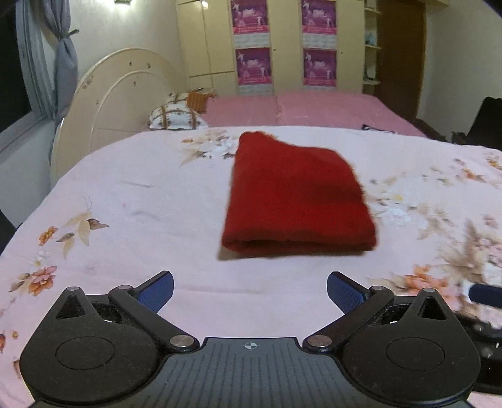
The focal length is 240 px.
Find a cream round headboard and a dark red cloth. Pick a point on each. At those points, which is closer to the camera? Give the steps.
Cream round headboard: pixel (104, 103), depth ≈ 107.7 cm
Dark red cloth: pixel (295, 197), depth ≈ 33.2 cm
Comparison: 33.2 < 107.7
Answer: dark red cloth
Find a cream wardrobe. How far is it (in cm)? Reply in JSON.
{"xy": [282, 44], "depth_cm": 207.7}
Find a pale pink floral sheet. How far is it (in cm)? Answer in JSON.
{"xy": [141, 201], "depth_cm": 42.3}
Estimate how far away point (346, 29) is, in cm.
184.0
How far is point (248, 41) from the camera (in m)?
2.082
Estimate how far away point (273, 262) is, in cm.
30.4
